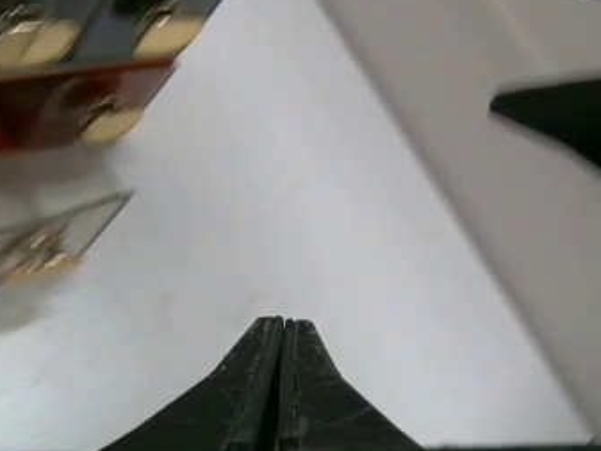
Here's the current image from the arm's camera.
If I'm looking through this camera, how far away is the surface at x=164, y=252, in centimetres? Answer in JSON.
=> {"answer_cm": 43.0}
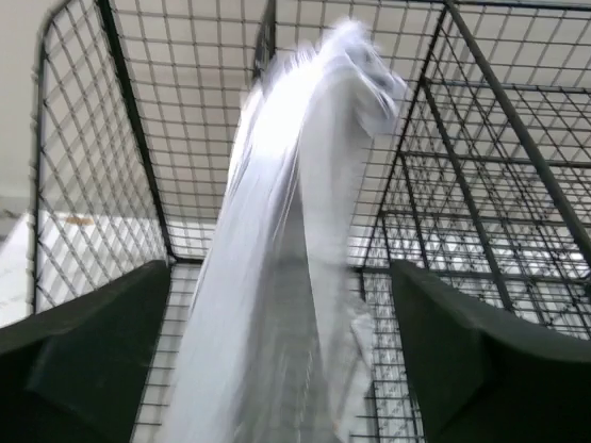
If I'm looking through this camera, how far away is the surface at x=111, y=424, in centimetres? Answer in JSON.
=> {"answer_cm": 10.3}
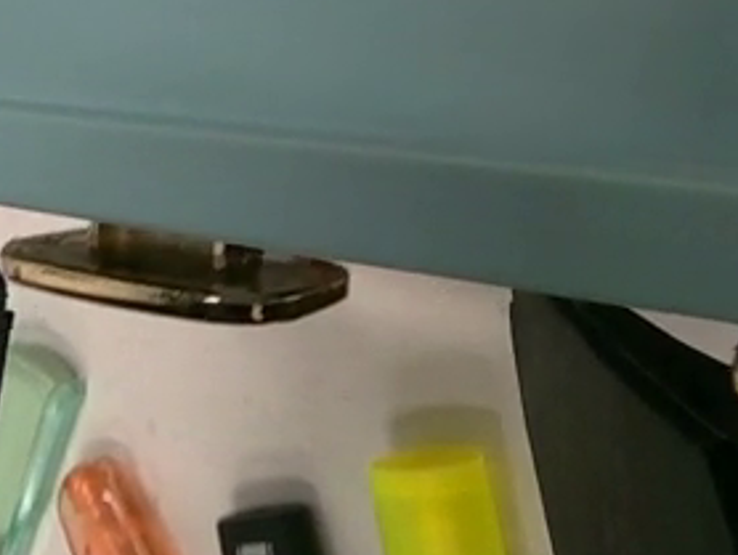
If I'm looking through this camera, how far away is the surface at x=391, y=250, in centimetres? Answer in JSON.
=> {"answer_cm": 7.3}
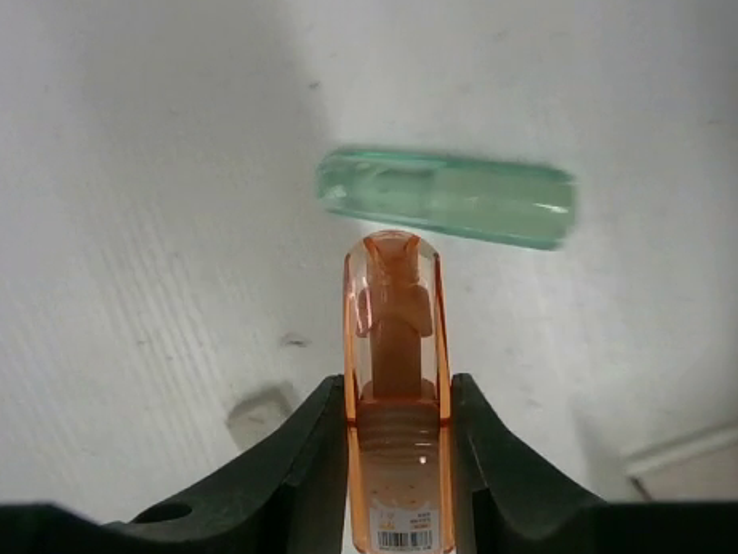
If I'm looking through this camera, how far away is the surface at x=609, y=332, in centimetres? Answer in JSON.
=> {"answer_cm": 22.3}
